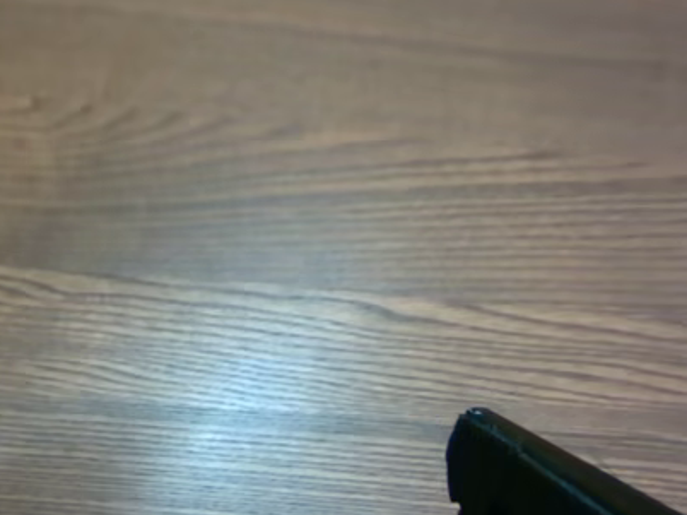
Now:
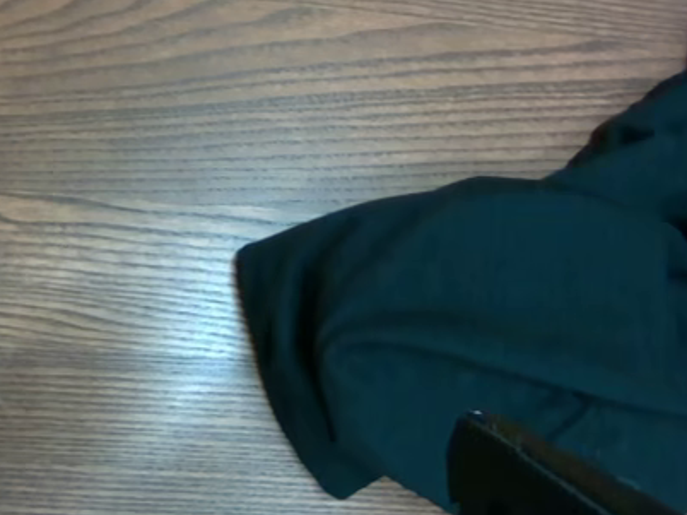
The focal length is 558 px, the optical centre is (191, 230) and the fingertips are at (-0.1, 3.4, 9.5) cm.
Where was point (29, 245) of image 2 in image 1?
[74, 311]
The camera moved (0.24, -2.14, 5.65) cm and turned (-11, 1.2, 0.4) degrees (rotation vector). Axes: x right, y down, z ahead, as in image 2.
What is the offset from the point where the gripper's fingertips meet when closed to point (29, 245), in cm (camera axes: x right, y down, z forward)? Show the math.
Same point in image 1: (74, 311)
Lens distortion: small
Corrected for the turn = (74, 311) rotated by (11, -1.2, -0.4) degrees = (63, 204)
Parallax in y = 204 - 245 = -41 px
Pixels from centre = 204 - 230 = -26 px
Depth = (focal length × move down - pixels from centre × move ahead) / parallax = (558 × (-2.14) - (-26) × 5.65) / (-41) = (-1194.12 - (-146.9)) / (-41) = -1047.22 / (-41) = 25.5 cm
Right of the camera = (x - centre x) × depth / focal length = (29 - 191) × 25.5 / 558 = -7.4 cm
Down from the camera = (y - centre y) × depth / focal length = (245 - 230) × 25.5 / 558 = 0.7 cm
Offset = (right, down, depth) - fingertips = (-7.4, 0.7, 25.5) - (-0.1, 3.4, 9.5) = (-7.3, -2.7, 16.0) cm
Would closing now pinch that exact spot? no
